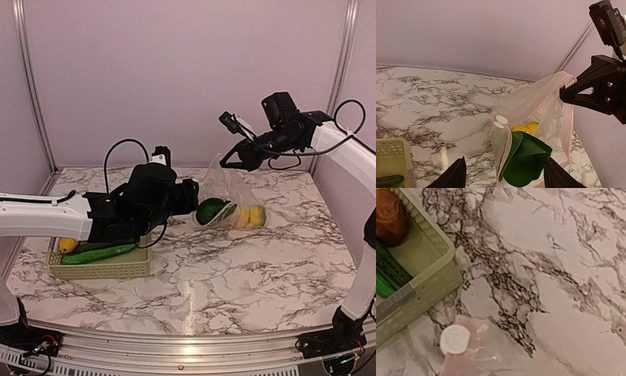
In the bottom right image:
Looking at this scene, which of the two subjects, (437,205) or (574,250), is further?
(437,205)

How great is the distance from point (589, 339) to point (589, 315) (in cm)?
3.0

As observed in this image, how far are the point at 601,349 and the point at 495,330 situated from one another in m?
0.13

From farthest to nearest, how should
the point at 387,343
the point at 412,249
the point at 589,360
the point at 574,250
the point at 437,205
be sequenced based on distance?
the point at 437,205
the point at 412,249
the point at 574,250
the point at 387,343
the point at 589,360

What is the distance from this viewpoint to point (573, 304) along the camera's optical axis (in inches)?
15.77

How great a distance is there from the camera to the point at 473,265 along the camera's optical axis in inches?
17.44

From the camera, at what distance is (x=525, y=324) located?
1.299 feet

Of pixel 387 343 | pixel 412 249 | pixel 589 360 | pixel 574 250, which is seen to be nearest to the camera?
pixel 589 360

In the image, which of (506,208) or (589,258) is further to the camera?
(506,208)

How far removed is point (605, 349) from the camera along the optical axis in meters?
0.37

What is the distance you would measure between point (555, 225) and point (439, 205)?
181 millimetres

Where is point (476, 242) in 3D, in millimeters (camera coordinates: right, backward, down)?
(-34, -460, -55)

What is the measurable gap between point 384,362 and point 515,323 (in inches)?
6.76

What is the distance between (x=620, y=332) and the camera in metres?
0.38

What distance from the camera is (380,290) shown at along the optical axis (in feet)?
1.39

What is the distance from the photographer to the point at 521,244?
0.45 m

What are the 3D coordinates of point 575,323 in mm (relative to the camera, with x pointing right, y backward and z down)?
(89, -389, 49)

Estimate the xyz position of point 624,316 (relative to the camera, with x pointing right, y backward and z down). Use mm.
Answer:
(150, -384, 41)

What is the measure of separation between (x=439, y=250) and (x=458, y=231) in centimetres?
4.6

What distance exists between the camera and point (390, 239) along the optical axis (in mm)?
455

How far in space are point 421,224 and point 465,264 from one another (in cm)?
8.3

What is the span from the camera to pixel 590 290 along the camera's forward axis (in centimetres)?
40.5

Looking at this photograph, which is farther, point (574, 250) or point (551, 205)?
point (551, 205)
